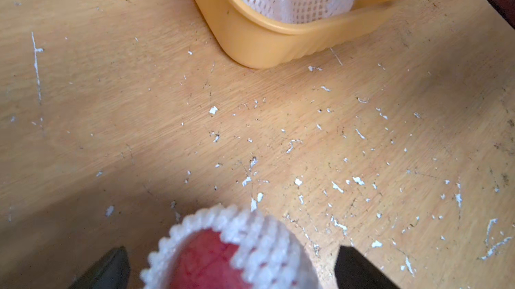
In the camera picture, the jaws need to travel toward the shallow yellow plastic tub seen at x=261, y=41 by going up.
Seen from the camera, the shallow yellow plastic tub seen at x=261, y=41 lies at a depth of 7.0 inches.
Compared with the jaws, the shallow yellow plastic tub seen at x=261, y=41 is off to the right.
